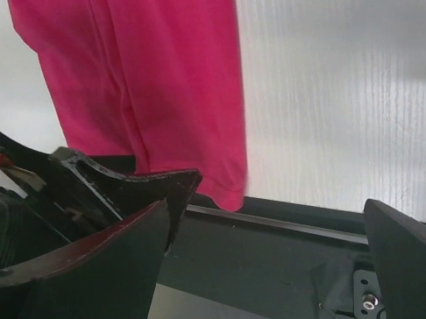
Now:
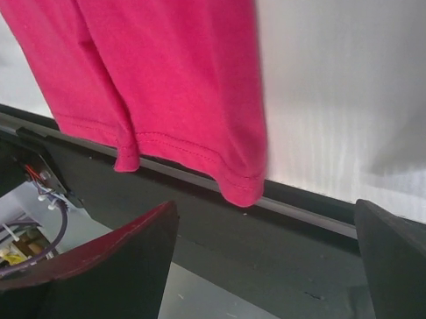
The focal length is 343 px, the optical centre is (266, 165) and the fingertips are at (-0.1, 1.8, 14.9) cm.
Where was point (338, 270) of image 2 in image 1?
[302, 257]
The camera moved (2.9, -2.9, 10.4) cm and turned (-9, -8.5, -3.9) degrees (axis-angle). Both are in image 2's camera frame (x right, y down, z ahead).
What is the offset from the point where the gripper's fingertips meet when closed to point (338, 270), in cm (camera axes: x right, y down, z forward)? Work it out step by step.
Match in image 1: (302, 257)
Lens distortion: small
Corrected for the turn = (302, 257) rotated by (9, 8.5, 3.9) degrees = (348, 207)
Parallax in y = 207 - 270 = -63 px
Pixels from centre = 207 - 165 = 42 px
Depth = (focal length × move down - pixels from centre × move ahead) / parallax = (343 × (-2.9) - 42 × 10.4) / (-63) = (-994.7 - 436.8) / (-63) = -1431.5 / (-63) = 22.7 cm
Right of the camera = (x - centre x) × depth / focal length = (338 - 266) × 22.7 / 343 = 4.8 cm
Down from the camera = (y - centre y) × depth / focal length = (270 - 165) × 22.7 / 343 = 6.9 cm
From the fingertips = (right, down, depth) - fingertips = (4.8, 6.9, 22.7) - (-0.1, 1.8, 14.9) = (4.9, 5.1, 7.8) cm
Between the fingers? no
